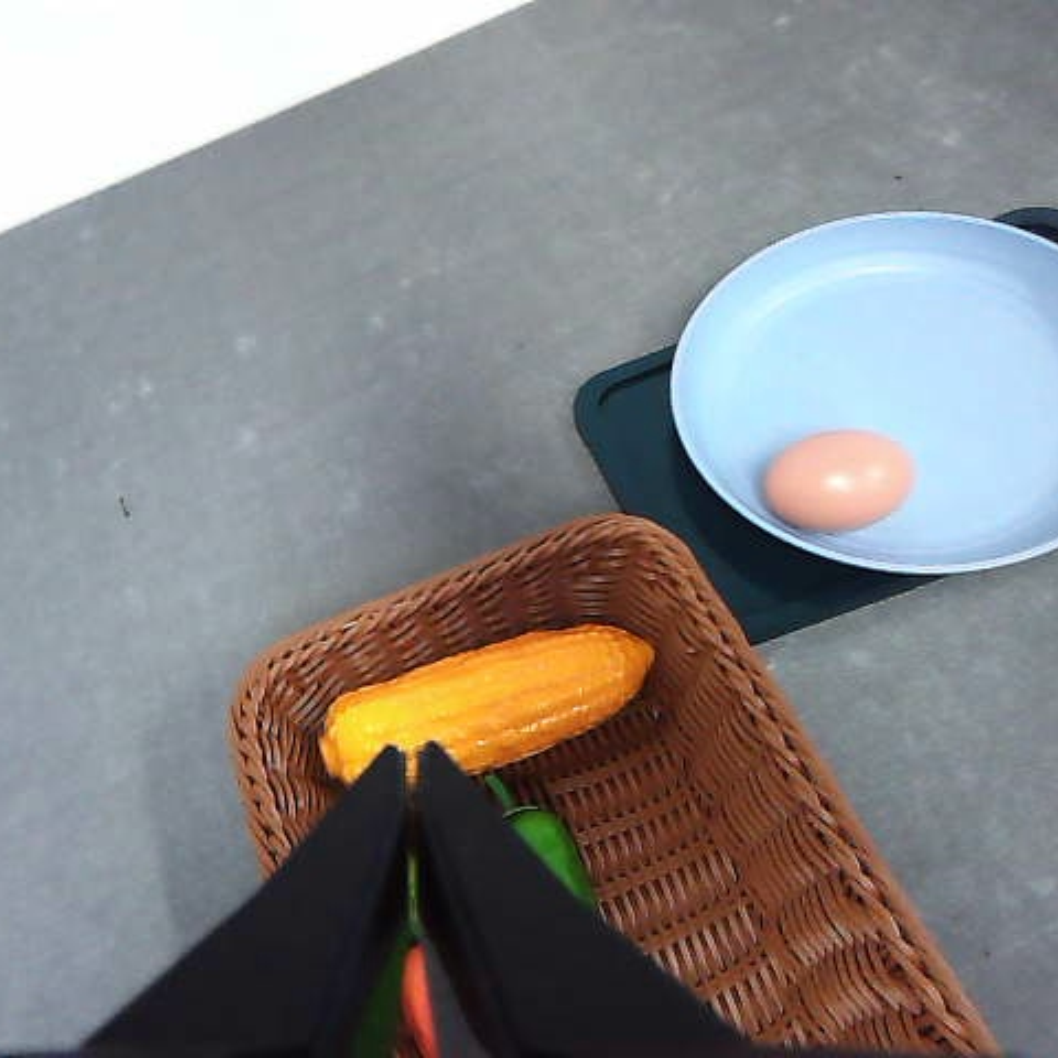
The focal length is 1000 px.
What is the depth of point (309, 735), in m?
0.424
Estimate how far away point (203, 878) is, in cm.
44.1
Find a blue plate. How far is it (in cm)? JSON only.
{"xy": [942, 331], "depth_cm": 49.4}
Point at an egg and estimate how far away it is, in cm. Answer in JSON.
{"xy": [840, 479], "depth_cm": 43.3}
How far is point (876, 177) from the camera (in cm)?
56.8
